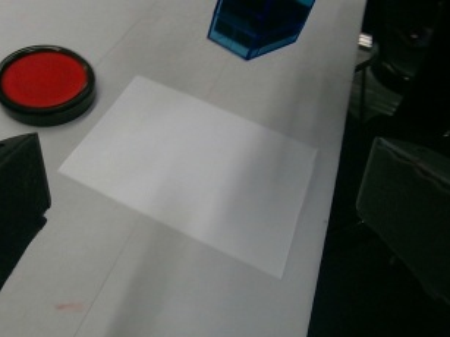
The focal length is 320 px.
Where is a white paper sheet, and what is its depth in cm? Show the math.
Location: (210, 172)
Endpoints: (101, 120), (298, 214)
Apparent size = √((298 - 101)² + (214 - 120)²) = 218 px
True size ≈ 14.7 cm
Depth = focal length · true size / apparent size = 320 · 14.7 / 218 = 21.6 cm
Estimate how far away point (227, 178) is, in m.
0.210
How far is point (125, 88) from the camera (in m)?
0.241
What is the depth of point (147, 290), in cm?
16.7
